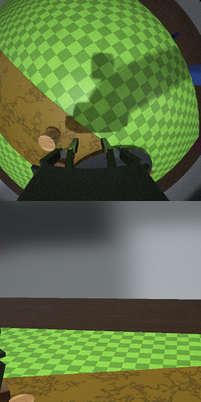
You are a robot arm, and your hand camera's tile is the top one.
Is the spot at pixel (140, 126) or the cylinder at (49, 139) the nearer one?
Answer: The cylinder at (49, 139).
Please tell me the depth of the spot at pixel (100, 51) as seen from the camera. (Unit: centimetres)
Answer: 17 cm.
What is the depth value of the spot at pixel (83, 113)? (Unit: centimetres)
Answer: 17 cm.
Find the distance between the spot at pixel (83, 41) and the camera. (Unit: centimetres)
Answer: 16 cm.
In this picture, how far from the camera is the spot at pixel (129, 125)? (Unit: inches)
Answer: 7 in.
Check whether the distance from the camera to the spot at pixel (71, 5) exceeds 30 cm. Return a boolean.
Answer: False
